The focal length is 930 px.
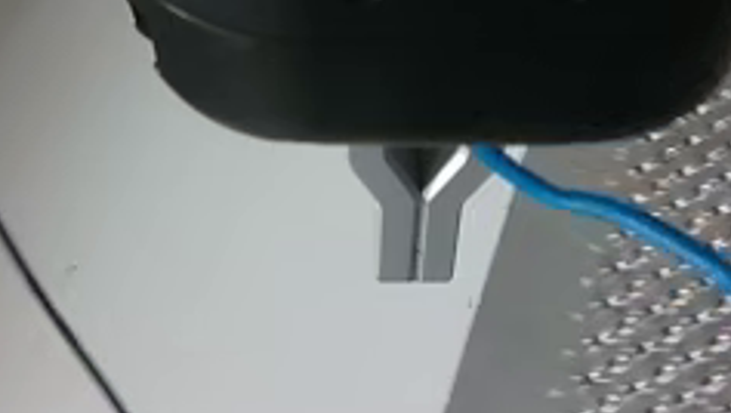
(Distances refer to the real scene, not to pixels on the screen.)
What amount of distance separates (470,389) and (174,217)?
980 mm

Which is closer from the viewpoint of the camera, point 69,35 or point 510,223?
point 510,223

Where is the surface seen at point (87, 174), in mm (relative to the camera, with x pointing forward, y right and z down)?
(1475, -439, -51)

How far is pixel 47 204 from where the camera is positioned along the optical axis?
146.2 centimetres

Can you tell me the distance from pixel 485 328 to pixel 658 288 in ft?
0.273

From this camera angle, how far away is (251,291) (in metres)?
1.247

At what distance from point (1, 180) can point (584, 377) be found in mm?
1308

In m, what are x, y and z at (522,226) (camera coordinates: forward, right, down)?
(0.487, 0.081, 0.010)

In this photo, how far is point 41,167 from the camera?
1.516m

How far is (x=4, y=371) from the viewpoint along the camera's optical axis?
129.3 cm

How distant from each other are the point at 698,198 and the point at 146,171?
1093mm

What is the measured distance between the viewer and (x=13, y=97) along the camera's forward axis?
1.647 metres

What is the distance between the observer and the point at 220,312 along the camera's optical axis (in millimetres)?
1244

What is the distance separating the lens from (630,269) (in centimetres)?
45.5

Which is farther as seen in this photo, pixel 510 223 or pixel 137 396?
pixel 137 396

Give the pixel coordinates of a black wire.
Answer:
[1, 229]

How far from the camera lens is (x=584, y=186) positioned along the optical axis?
0.491m
